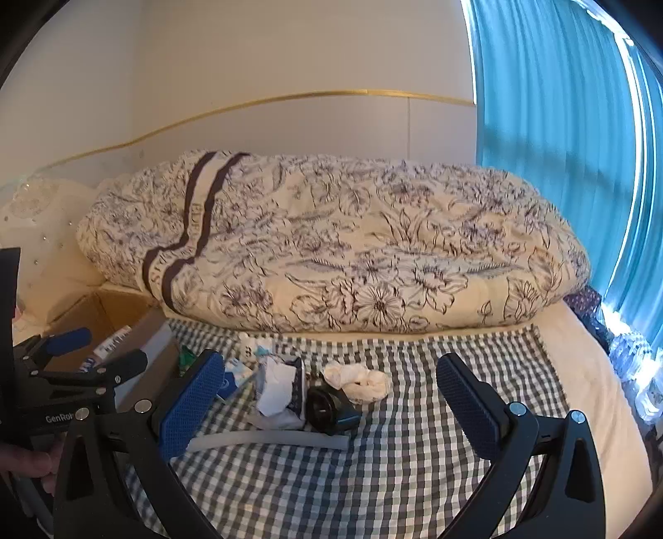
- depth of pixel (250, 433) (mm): 275
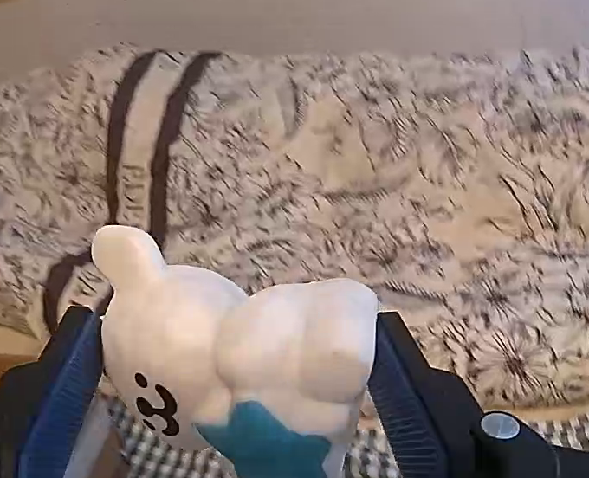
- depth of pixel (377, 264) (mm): 619
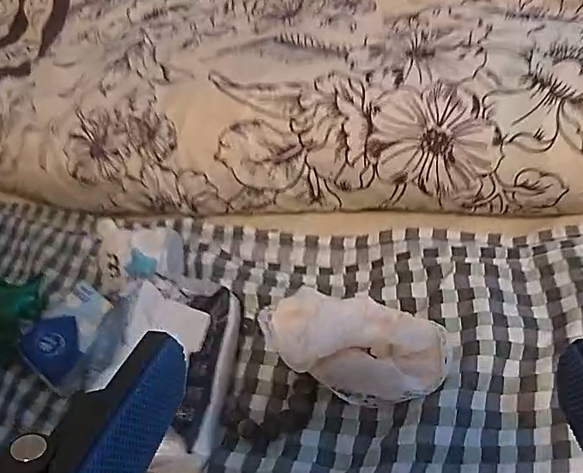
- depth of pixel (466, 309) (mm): 286
